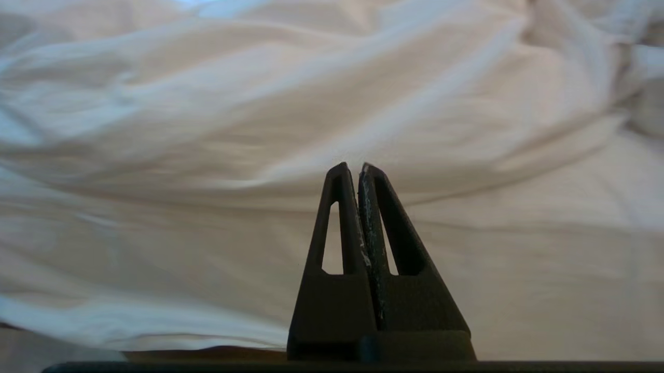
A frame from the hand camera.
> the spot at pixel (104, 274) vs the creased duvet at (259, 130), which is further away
The spot at pixel (104, 274).
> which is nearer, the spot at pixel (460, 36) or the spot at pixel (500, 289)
The spot at pixel (460, 36).
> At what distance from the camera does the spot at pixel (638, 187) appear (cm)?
31.9 centimeters.
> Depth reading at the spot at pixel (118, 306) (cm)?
46.5 centimeters.
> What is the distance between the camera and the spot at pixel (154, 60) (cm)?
30.6 centimeters.
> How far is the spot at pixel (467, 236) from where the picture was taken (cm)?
32.5 centimeters.
